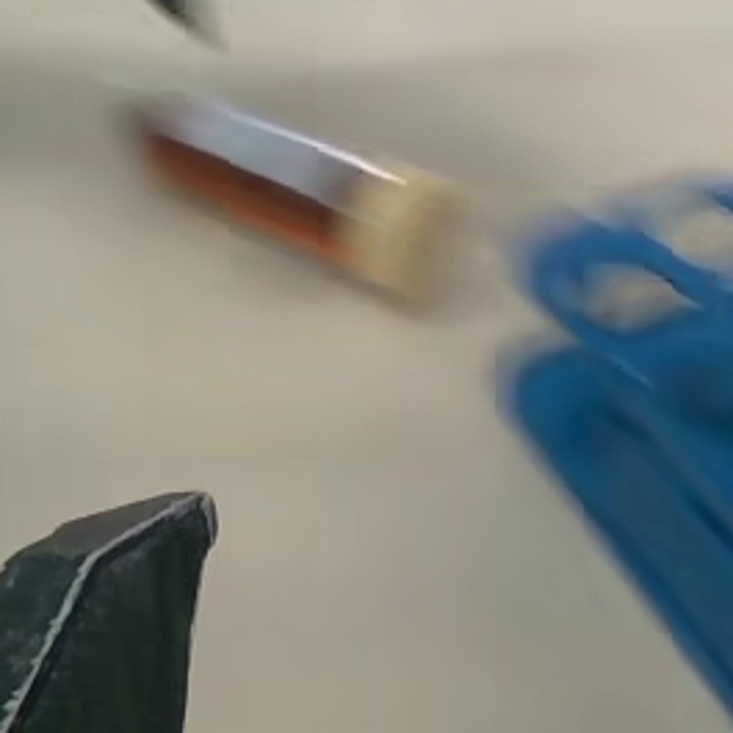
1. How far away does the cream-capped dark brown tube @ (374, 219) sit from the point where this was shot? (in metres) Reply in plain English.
From the lens, the cream-capped dark brown tube @ (374, 219) is about 0.279 m away.
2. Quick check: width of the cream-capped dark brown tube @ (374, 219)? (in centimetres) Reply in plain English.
A gripper closing on the cream-capped dark brown tube @ (374, 219) needs an opening of about 2.9 cm.
